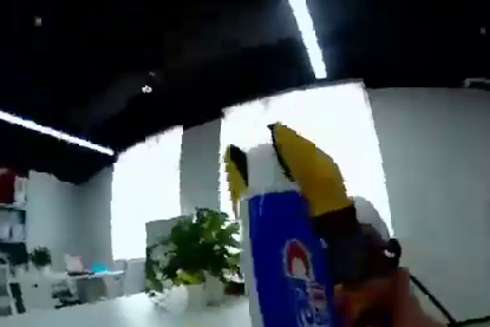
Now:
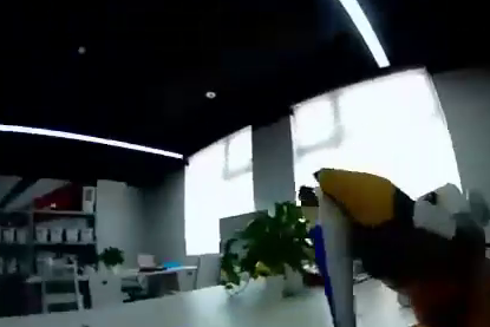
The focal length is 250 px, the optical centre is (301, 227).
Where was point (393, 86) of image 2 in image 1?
[328, 97]
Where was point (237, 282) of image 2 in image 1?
[161, 290]
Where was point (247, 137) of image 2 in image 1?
[177, 138]
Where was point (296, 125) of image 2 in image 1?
[226, 129]
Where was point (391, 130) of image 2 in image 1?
[321, 139]
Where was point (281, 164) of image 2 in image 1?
[208, 169]
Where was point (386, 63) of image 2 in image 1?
[324, 73]
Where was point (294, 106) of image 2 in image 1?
[226, 109]
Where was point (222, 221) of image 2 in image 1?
[148, 225]
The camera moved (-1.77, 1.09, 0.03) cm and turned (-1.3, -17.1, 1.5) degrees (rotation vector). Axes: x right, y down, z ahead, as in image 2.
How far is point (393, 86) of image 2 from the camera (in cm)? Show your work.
Same point in image 1: (328, 97)
Lens distortion: too large to triangulate
Depth ~ 230.3 cm
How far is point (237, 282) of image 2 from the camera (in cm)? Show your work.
Same point in image 1: (161, 290)
Lens distortion: too large to triangulate
Depth ~ 100.2 cm
